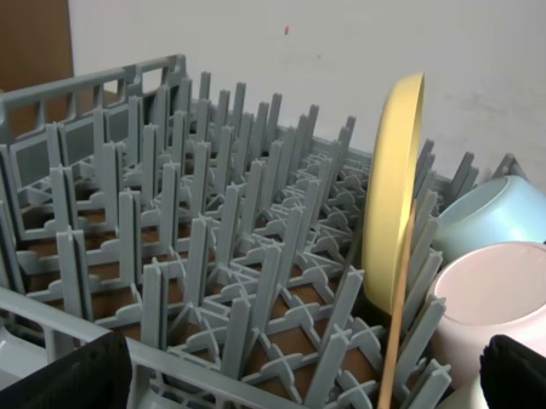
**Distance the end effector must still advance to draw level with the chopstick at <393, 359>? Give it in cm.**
Approx. 12.2 cm.

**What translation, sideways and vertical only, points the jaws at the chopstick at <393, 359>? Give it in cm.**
Translate 5.8 cm to the right and 12.9 cm down.

